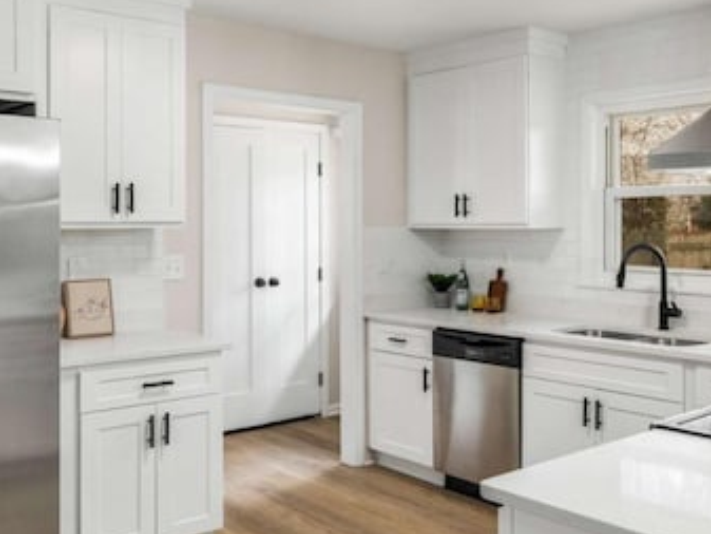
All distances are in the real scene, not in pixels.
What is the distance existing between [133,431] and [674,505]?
2281 mm

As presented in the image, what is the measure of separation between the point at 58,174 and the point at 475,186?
2.38 meters

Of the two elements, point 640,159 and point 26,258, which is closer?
point 26,258

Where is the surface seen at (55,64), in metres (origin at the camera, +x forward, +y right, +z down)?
(3.38, -1.20, -0.82)

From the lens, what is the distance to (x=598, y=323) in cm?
432

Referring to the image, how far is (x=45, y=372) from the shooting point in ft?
9.48

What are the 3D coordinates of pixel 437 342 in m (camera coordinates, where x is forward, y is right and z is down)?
(4.35, 0.43, 0.39)

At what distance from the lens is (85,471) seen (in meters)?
3.18

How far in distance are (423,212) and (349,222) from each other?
17.3 inches

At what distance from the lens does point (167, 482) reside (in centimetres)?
339

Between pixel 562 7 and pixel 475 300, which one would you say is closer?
pixel 562 7

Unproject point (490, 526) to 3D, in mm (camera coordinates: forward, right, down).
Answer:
(3887, 624, 1186)

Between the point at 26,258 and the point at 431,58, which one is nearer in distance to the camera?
the point at 26,258

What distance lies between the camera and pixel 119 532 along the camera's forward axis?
327cm

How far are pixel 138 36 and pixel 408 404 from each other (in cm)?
231

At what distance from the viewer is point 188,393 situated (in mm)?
3436

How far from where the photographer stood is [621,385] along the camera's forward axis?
139 inches

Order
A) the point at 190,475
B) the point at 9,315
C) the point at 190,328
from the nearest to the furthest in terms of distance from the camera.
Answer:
the point at 9,315
the point at 190,475
the point at 190,328

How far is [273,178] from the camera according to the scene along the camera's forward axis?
5777 millimetres

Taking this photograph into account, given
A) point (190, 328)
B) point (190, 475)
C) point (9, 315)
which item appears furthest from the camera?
point (190, 328)

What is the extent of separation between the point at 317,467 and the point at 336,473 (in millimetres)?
165

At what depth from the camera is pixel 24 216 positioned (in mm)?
2818

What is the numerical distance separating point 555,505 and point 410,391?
2999mm
